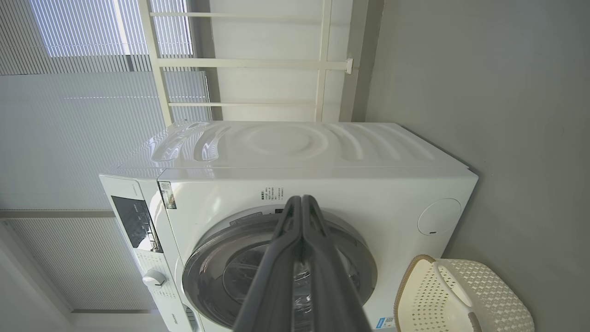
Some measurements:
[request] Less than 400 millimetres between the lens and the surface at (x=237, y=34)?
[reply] No.
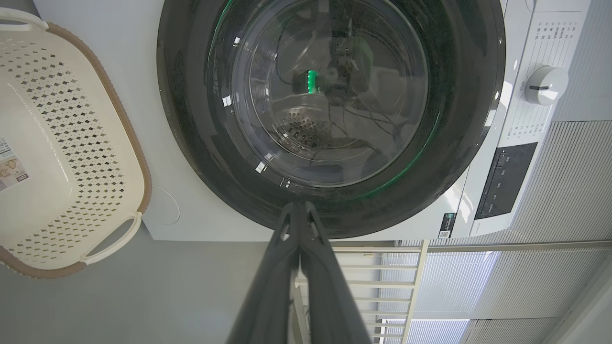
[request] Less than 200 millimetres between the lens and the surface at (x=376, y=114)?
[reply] No.
